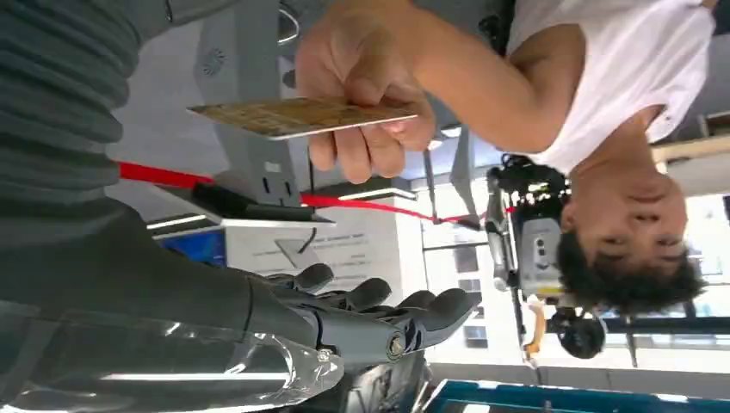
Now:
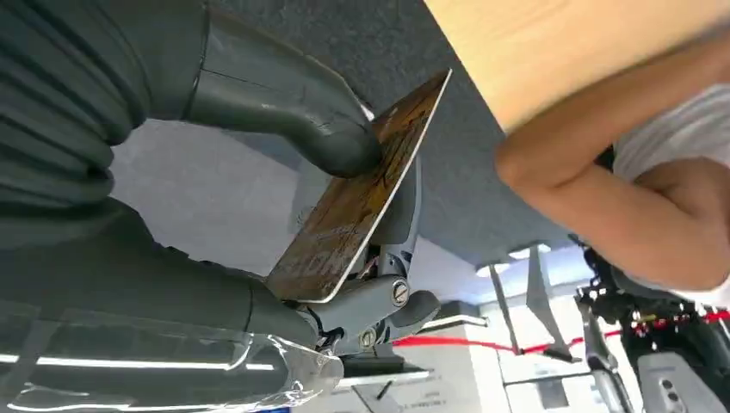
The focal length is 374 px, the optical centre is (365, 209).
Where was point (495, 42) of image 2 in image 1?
out of view
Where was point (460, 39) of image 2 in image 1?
out of view
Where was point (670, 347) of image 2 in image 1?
[550, 213]
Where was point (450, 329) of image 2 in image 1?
[381, 199]
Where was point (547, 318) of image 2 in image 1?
[465, 193]
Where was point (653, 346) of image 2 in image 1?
[539, 213]
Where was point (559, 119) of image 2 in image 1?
out of view
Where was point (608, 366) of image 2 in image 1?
[500, 229]
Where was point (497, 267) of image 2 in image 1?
[430, 144]
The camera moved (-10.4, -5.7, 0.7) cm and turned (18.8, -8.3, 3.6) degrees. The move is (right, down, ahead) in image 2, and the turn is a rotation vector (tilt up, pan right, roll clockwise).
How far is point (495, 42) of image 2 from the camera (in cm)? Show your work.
Match in image 1: out of view, so can't triangulate
Depth ≈ 40.9 cm
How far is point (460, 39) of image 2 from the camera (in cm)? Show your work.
Match in image 1: out of view, so can't triangulate
Depth ≈ 39.8 cm
